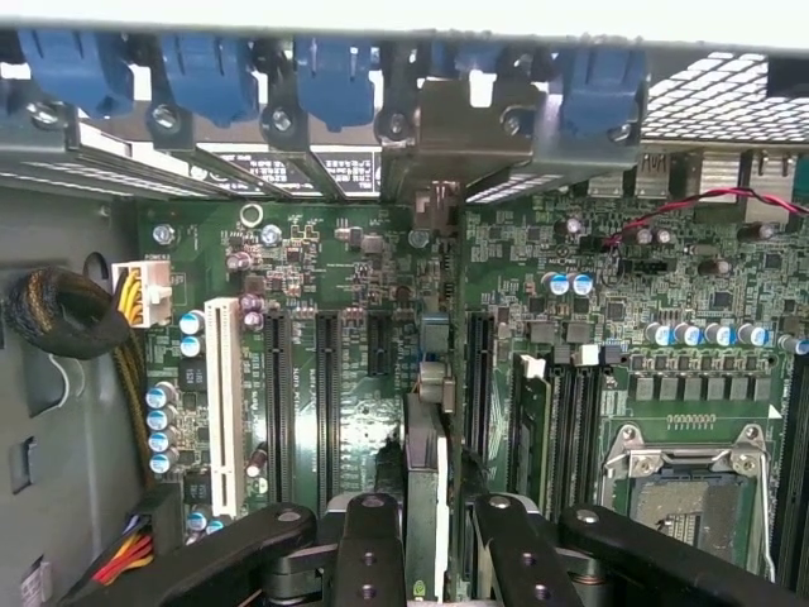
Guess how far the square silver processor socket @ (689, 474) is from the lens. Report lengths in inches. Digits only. 8.5
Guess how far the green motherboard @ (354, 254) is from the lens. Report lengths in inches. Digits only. 7.9
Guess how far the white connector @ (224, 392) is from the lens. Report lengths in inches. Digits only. 7.6
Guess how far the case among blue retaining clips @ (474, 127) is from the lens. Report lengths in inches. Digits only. 3.5
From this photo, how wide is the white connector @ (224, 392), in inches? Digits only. 0.5
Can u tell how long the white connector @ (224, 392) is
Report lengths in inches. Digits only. 3.4
